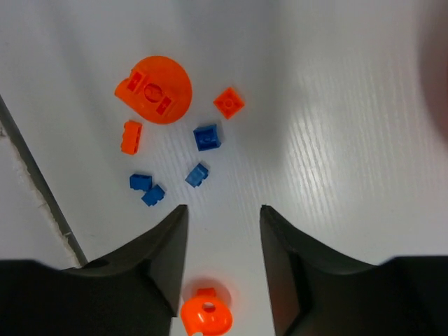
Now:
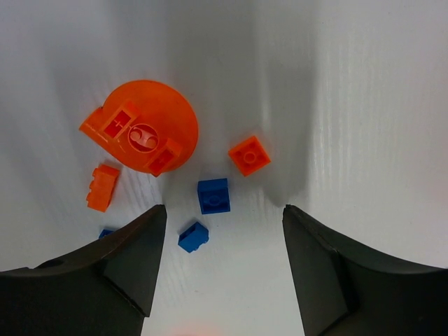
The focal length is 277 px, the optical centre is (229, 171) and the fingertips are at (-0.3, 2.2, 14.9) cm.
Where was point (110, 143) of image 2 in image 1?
[134, 102]
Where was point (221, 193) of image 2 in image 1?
[211, 133]
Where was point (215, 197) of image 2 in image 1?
[207, 136]
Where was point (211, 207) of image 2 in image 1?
[205, 145]
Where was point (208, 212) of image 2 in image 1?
[203, 149]
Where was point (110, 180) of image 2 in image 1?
[136, 131]
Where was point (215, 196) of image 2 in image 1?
[207, 136]
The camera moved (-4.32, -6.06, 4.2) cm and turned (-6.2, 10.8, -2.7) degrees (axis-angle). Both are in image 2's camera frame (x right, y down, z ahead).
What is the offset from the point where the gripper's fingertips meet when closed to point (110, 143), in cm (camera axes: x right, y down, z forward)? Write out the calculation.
Same point in image 1: (134, 102)
Lens distortion: small
With the camera's turn undone = (134, 102) rotated by (6.2, -10.8, 2.7) degrees = (71, 55)
Disparity in y = 55 − 143 = -88 px
Pixels from centre = 55 − 171 = -116 px
Depth = (focal length × move down − pixels from centre × move ahead) / disparity = (277 × (-6.06) − (-116) × 4.2) / (-88) = (-1678.62 − (-487.2)) / (-88) = -1191.42 / (-88) = 13.5 cm
Right of the camera = (x − centre x) × depth / focal length = (110 − 229) × 13.5 / 277 = -5.8 cm
Down from the camera = (y − centre y) × depth / focal length = (143 − 171) × 13.5 / 277 = -1.4 cm
From the fingertips = (right, down, depth) − fingertips = (-5.8, -1.4, 13.5) − (-0.3, 2.2, 14.9) = (-5.5, -3.6, -1.4) cm
If I closed now, would that point be between the fingertips? no
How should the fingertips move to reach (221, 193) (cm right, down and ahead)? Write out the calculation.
Same point in image 1: (211, 133)
Lens distortion: small
With the camera's turn undone = (211, 133) rotated by (6.2, -10.8, 2.7) degrees = (159, 98)
Disparity in y = 98 − 193 = -95 px
Pixels from centre = 98 − 171 = -73 px
Depth = (focal length × move down − pixels from centre × move ahead) / disparity = (277 × (-6.06) − (-73) × 4.2) / (-95) = (-1678.62 − (-306.6)) / (-95) = -1372.02 / (-95) = 14.4 cm
Right of the camera = (x − centre x) × depth / focal length = (221 − 229) × 14.4 / 277 = -0.4 cm
Down from the camera = (y − centre y) × depth / focal length = (193 − 171) × 14.4 / 277 = 1.1 cm
From the fingertips = (right, down, depth) − fingertips = (-0.4, 1.1, 14.4) − (-0.3, 2.2, 14.9) = (-0.1, -1.1, -0.5) cm
If I closed now, would that point be between the fingertips? maybe
